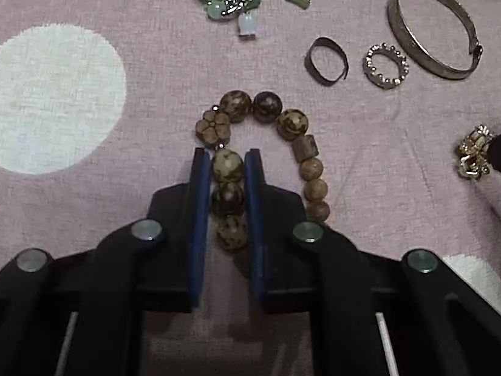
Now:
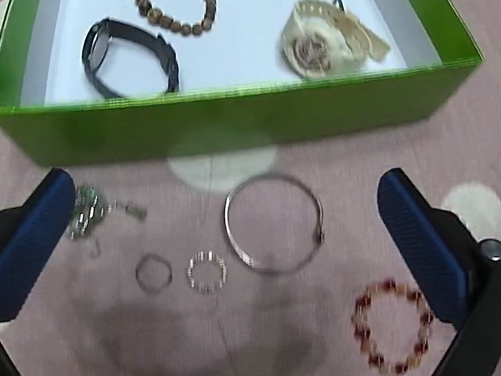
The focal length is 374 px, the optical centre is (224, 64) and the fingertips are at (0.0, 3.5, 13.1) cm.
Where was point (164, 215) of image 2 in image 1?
[328, 8]
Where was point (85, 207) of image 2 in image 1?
out of view
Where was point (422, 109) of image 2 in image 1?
out of view
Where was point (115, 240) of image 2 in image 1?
[275, 27]
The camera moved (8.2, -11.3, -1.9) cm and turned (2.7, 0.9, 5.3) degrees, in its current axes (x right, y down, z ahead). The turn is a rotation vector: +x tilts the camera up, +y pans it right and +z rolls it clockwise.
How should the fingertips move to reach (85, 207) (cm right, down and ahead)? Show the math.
Same point in image 1: out of view, so can't triangulate
Estimated depth ≈ 19.4 cm
Right of the camera ≈ -8.0 cm
Down from the camera ≈ 8.3 cm
Offset = (right, down, depth) − fingertips = (-8.0, 8.3, 19.4) − (0.0, 3.5, 13.1) = (-8.0, 4.8, 6.3) cm
Between the fingers? no
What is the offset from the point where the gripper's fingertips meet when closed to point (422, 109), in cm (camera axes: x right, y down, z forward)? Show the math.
Same point in image 1: out of view, so can't triangulate
Estimated depth ≈ 22.7 cm
Right of the camera ≈ 13.4 cm
Down from the camera ≈ 3.0 cm
Offset = (right, down, depth) − fingertips = (13.4, 3.0, 22.7) − (0.0, 3.5, 13.1) = (13.4, -0.5, 9.6) cm
Between the fingers? no
